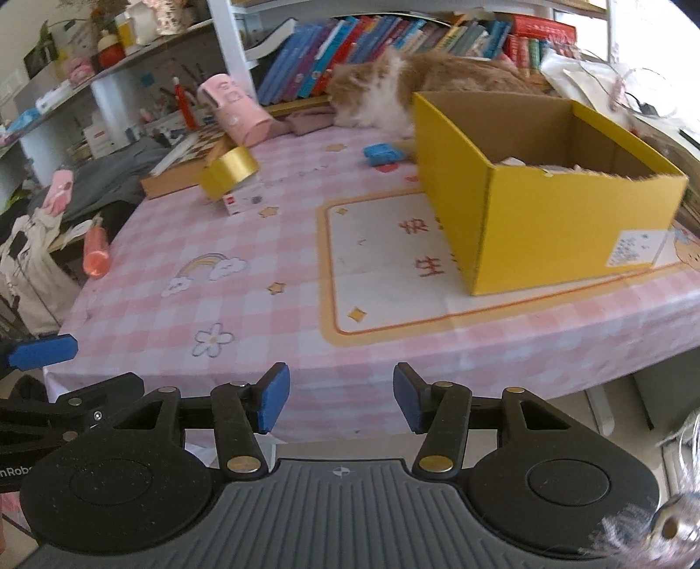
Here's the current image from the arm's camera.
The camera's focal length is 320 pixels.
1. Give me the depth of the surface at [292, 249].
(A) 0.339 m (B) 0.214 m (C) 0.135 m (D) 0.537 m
A
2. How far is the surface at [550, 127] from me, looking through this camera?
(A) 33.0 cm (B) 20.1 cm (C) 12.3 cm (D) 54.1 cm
A
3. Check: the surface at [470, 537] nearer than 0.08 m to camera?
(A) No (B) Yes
B
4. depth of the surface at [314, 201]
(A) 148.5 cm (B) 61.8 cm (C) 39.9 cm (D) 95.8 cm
C
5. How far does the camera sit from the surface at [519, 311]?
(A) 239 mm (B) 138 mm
A
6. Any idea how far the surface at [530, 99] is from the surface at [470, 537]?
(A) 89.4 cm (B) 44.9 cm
B
